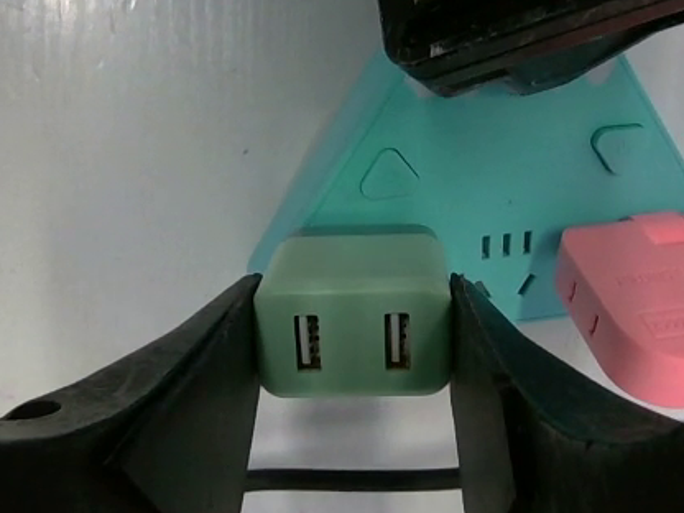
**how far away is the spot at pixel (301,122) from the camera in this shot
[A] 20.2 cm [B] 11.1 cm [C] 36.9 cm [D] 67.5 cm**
A

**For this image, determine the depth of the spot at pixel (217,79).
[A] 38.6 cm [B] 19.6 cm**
B

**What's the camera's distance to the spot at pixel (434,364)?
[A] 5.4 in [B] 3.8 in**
A

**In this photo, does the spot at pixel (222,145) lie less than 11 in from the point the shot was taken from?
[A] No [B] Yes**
B

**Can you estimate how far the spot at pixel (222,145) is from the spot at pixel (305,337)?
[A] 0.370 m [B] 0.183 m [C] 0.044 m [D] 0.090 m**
D

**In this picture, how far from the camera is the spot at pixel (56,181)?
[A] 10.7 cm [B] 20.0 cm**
B

